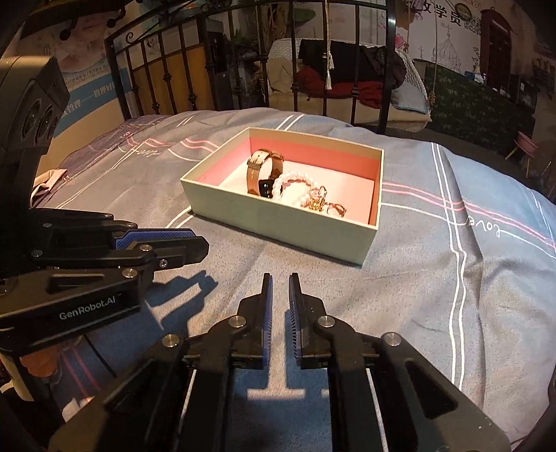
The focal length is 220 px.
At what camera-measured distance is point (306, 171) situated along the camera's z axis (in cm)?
29.2

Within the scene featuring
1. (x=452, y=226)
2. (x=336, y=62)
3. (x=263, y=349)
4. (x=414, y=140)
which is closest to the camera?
(x=263, y=349)

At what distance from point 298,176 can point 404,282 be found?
182 millimetres

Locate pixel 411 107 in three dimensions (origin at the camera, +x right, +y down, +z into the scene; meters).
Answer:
(0.801, -0.707, 0.977)

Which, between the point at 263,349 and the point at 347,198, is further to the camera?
the point at 347,198

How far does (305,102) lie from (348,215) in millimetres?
1125

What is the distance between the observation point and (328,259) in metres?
0.19

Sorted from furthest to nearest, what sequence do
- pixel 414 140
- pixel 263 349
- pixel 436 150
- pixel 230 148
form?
pixel 414 140 > pixel 436 150 > pixel 230 148 > pixel 263 349

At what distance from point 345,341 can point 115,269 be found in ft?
0.31

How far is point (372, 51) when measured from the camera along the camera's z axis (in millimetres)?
1062

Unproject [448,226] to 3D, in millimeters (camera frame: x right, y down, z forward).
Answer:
(207, 2, 203)

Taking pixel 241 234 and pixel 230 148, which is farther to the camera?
pixel 230 148

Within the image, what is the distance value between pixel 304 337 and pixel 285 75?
1.57 metres

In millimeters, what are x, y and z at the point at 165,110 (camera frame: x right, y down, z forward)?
(-538, -553, 831)

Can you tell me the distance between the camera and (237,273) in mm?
181

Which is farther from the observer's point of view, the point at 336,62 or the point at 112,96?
the point at 336,62

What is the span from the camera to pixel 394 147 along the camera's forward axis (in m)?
0.33

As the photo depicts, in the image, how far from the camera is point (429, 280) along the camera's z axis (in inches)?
6.08

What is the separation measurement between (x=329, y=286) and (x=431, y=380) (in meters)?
0.13

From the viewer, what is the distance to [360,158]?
261mm

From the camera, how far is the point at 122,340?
12.7cm

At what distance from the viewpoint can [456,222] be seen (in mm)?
205

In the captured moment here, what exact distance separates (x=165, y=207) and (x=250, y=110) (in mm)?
331
